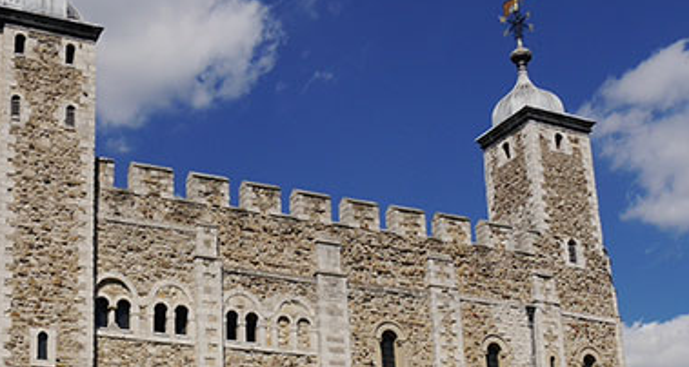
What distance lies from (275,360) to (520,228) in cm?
976

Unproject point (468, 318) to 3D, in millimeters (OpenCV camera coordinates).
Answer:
(3392, 3737, 34038)

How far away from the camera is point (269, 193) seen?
107 feet

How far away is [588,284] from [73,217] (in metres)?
15.9

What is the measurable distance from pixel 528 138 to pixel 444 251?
16.8 feet

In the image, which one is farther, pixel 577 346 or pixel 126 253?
pixel 577 346

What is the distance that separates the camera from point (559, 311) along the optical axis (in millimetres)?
35572

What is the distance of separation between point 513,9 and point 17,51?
669 inches

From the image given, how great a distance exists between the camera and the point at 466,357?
3353cm

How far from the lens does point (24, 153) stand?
28846mm

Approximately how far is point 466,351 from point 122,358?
992 cm

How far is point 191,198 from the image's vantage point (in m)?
31.2

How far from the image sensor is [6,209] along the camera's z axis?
91.9 feet

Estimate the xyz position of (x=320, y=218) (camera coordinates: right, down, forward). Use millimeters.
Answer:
(-637, 955, 33039)

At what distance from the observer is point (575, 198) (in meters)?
37.8

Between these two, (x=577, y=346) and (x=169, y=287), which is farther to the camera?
(x=577, y=346)

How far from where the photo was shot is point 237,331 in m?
30.5

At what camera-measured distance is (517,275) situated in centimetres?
3551

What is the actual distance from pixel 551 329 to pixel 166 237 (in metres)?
11.7

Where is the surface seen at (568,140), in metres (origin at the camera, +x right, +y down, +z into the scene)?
(6.78, -1.28, 38.32)

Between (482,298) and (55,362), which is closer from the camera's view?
(55,362)
